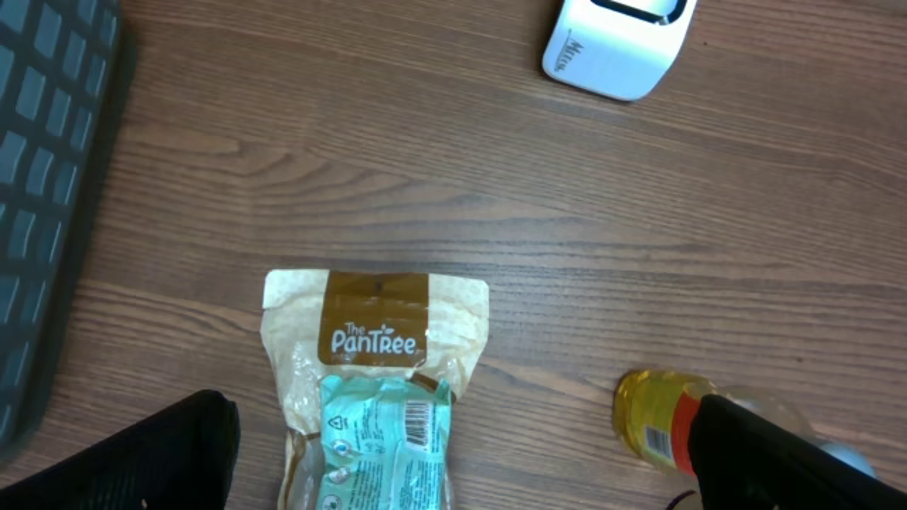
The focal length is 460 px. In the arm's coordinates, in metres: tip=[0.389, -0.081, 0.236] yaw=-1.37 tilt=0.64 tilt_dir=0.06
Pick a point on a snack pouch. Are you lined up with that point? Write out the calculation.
Snack pouch: pixel (376, 337)
Spot straight below the gripper: (417, 363)
Error right in the image ≈ -0.026 m
Error up in the image ≈ 0.016 m
Image right, in the arm's axes = (cos(yaw), sin(yaw)) = (cos(-1.37), sin(-1.37)) = (0.199, -0.980)
Image up, in the arm's axes = (-sin(yaw), cos(yaw)) = (0.980, 0.199)
Move = error right × image right + error up × image up = -0.026 × (0.199, -0.980) + 0.016 × (0.980, 0.199) = (0.011, 0.029) m
Target = tip + move = (0.389, -0.081) + (0.011, 0.029) = (0.400, -0.052) m
Distance to move = √(0.011² + 0.029²) = 0.031 m
Lined up (within 0.02 m)? 0.031 ≥ 0.02, so no
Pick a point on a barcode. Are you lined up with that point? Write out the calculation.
Barcode: pixel (417, 411)
Spot straight below the gripper: (417, 363)
Error right in the image ≈ 0.000 m
Error up in the image ≈ -0.026 m
Image right, in the arm's axes = (cos(yaw), sin(yaw)) = (cos(-1.37), sin(-1.37)) = (0.199, -0.980)
Image up, in the arm's axes = (-sin(yaw), cos(yaw)) = (0.980, 0.199)
Move = error right × image right + error up × image up = 0.000 × (0.199, -0.980) + (-0.026) × (0.980, 0.199) = (-0.025, -0.005) m
Target = tip + move = (0.389, -0.081) + (-0.025, -0.005) = (0.364, -0.086) m
Distance to move = √((-0.025)² + (-0.005)²) = 0.025 m
Lined up (within 0.02 m)? 0.025 ≥ 0.02, so no
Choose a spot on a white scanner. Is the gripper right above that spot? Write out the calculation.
White scanner: pixel (615, 43)
Spot straight below the gripper: (417, 363)
Error right in the image ≈ 0.133 m
Error up in the image ≈ 0.223 m
Image right, in the arm's axes = (cos(yaw), sin(yaw)) = (cos(-1.37), sin(-1.37)) = (0.199, -0.980)
Image up, in the arm's axes = (-sin(yaw), cos(yaw)) = (0.980, 0.199)
Move = error right × image right + error up × image up = 0.133 × (0.199, -0.980) + 0.223 × (0.980, 0.199) = (0.245, -0.086) m
Target = tip + move = (0.389, -0.081) + (0.245, -0.086) = (0.634, -0.167) m
Distance to move = √(0.245² + (-0.086)²) = 0.260 m
Lined up (within 0.02 m)? 0.260 ≥ 0.02, so no
